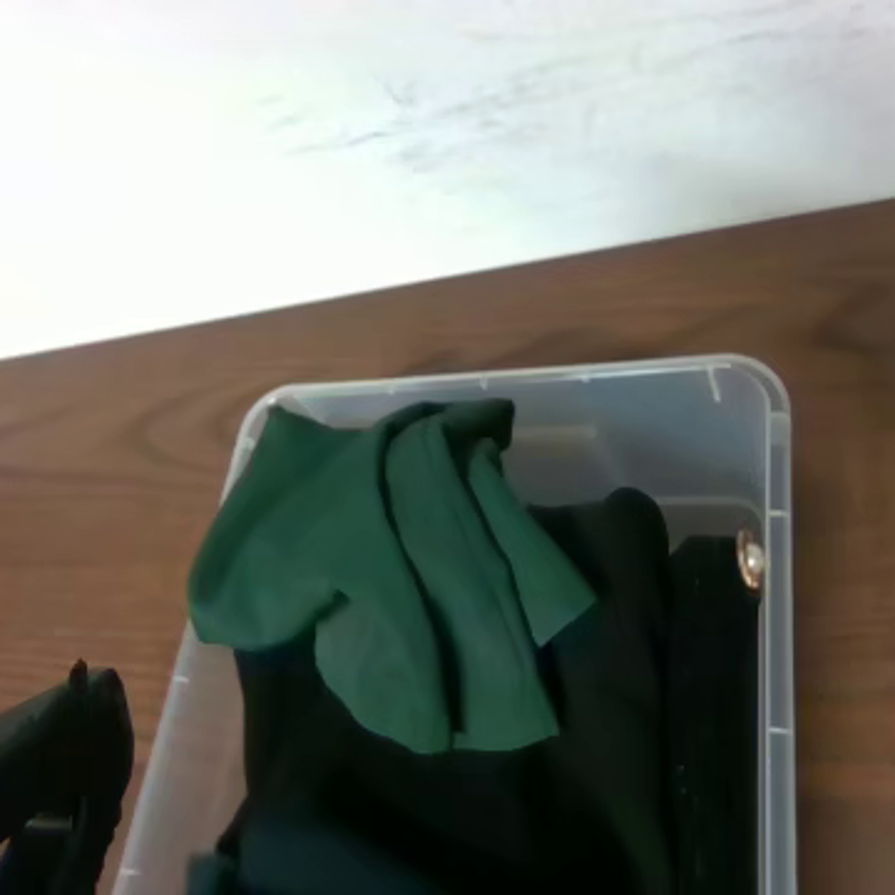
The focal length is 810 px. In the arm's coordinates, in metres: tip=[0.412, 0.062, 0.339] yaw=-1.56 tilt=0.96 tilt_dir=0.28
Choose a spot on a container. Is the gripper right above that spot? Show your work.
Container: pixel (667, 426)
Where the gripper would land: (757, 822)
Offset right in the picture ≈ -0.024 m
Offset up in the picture ≈ 0.176 m
Picture right, in the arm's axes = (cos(yaw), sin(yaw)) = (cos(-1.56), sin(-1.56)) = (0.011, -1.000)
Picture up, in the arm's axes = (-sin(yaw), cos(yaw)) = (1.000, 0.011)
Move = offset right × picture right + offset up × picture up = -0.024 × (0.011, -1.000) + 0.176 × (1.000, 0.011) = (0.176, 0.026) m
New position = tip + move = (0.412, 0.062) + (0.176, 0.026) = (0.588, 0.088) m
Distance to move = √(0.176² + 0.026²) = 0.178 m
Lined up (within 0.02 m)? 0.178 ≥ 0.02, so no
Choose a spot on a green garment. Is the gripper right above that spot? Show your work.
Green garment: pixel (374, 545)
Where the gripper would land: (757, 822)
Offset right in the picture ≈ -0.134 m
Offset up in the picture ≈ 0.101 m
Picture right, in the arm's axes = (cos(yaw), sin(yaw)) = (cos(-1.56), sin(-1.56)) = (0.011, -1.000)
Picture up, in the arm's axes = (-sin(yaw), cos(yaw)) = (1.000, 0.011)
Move = offset right × picture right + offset up × picture up = -0.134 × (0.011, -1.000) + 0.101 × (1.000, 0.011) = (0.100, 0.135) m
New position = tip + move = (0.412, 0.062) + (0.100, 0.135) = (0.512, 0.197) m
Distance to move = √(0.100² + 0.135²) = 0.168 m
Lined up (within 0.02 m)? 0.168 ≥ 0.02, so no
